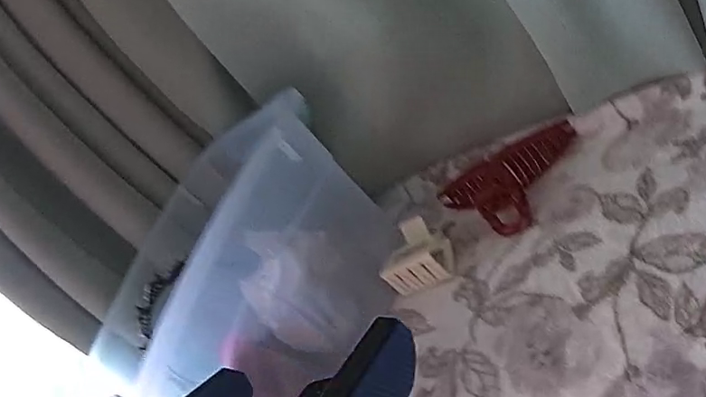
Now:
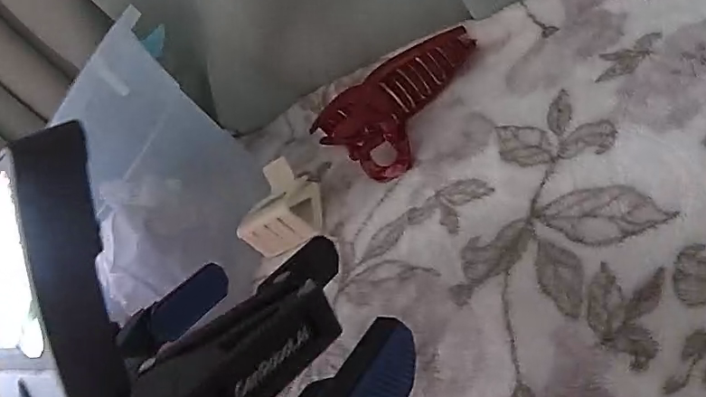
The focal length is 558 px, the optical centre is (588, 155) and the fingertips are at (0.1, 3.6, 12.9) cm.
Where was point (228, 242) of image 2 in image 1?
[366, 282]
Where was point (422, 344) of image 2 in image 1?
[551, 347]
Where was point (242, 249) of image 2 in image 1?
[379, 287]
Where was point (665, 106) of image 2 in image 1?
out of view
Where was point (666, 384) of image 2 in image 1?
out of view
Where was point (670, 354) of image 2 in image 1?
out of view
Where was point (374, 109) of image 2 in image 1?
[500, 182]
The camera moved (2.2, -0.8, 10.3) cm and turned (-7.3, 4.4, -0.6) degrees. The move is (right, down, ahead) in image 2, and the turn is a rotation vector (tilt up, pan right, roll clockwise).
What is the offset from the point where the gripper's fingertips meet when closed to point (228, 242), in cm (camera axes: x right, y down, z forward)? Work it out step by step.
Match in image 1: (366, 282)
Lens distortion: too large to triangulate
Depth by eye ≈ 27.8 cm
Right of the camera ≈ -21.4 cm
Down from the camera ≈ 5.2 cm
From the fingertips = (right, down, depth) - fingertips = (-21.4, 5.2, 27.8) - (0.1, 3.6, 12.9) = (-21.5, 1.6, 14.9) cm
Would the fingertips close on that exact spot? no
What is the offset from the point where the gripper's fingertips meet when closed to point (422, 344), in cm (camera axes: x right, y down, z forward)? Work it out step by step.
Match in image 1: (551, 347)
Lens distortion: too large to triangulate
Depth by eye ≈ 20.9 cm
Right of the camera ≈ -6.7 cm
Down from the camera ≈ 7.6 cm
From the fingertips = (right, down, depth) - fingertips = (-6.7, 7.6, 20.9) - (0.1, 3.6, 12.9) = (-6.8, 4.0, 8.0) cm
Would the fingertips close on that exact spot? no
